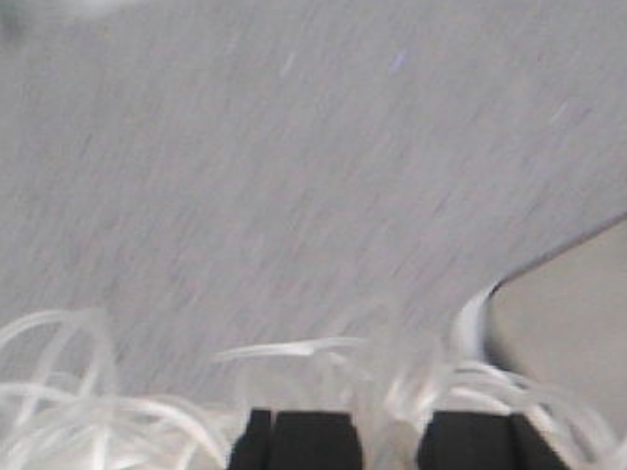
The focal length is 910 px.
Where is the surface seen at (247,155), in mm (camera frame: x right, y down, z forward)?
(-34, -40, 474)

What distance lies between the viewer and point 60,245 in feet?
1.466

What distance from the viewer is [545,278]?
356 mm

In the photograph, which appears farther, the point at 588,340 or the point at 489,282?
the point at 489,282

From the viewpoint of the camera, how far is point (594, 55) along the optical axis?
0.499 m

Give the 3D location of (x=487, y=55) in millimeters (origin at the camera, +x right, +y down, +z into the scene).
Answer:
(97, -100, 507)

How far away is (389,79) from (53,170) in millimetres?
182

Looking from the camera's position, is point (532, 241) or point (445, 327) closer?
point (445, 327)

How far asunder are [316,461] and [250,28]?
46.5 cm

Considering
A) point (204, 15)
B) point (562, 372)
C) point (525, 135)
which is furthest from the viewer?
point (204, 15)

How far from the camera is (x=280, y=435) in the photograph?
0.351 ft

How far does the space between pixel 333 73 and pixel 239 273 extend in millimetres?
144

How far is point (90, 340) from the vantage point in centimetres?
41.1

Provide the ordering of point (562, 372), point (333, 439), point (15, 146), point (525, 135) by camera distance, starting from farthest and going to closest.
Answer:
point (15, 146) > point (525, 135) > point (562, 372) > point (333, 439)

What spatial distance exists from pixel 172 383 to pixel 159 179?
121 millimetres

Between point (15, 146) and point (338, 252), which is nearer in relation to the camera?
point (338, 252)

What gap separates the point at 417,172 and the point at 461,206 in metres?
0.032

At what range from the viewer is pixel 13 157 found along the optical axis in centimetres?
49.0

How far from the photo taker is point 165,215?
45.3 cm

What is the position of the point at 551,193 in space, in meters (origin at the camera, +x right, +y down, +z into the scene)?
(0.115, -0.020, 0.434)

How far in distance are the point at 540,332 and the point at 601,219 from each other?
10.4 cm

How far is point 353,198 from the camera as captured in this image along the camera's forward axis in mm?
447

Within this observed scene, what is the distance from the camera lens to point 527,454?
101mm
